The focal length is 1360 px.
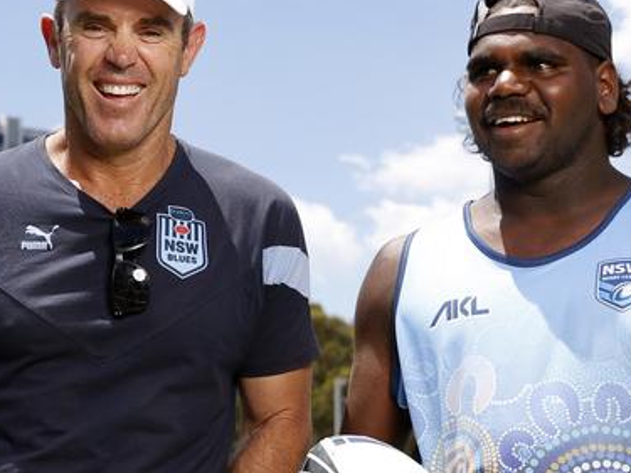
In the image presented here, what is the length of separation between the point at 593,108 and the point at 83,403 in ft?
5.33

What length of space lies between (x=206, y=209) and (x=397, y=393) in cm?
78

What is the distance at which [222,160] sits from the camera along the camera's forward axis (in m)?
3.87

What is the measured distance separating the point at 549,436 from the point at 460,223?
736 mm

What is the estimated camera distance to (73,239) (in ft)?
11.6

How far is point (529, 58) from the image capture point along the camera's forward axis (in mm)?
3725

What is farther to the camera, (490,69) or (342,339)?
(342,339)

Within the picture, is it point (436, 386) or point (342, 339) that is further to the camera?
point (342, 339)

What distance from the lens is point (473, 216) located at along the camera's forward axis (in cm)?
398

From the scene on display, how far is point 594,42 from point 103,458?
5.76ft

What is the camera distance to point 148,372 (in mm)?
3473

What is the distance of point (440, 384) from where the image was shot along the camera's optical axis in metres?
3.69

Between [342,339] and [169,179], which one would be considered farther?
[342,339]

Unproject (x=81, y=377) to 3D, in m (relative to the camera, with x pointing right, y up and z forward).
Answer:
(-0.59, -0.36, 3.43)

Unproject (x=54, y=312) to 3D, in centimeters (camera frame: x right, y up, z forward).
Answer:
(-66, -19, 345)

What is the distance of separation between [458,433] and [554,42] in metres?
1.10

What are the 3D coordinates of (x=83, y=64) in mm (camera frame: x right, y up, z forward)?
(-597, 441, 3493)

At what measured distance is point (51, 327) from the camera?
3443 mm

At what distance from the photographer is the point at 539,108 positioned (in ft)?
12.2

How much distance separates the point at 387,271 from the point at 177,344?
75 centimetres

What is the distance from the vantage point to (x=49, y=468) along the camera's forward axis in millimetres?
3416
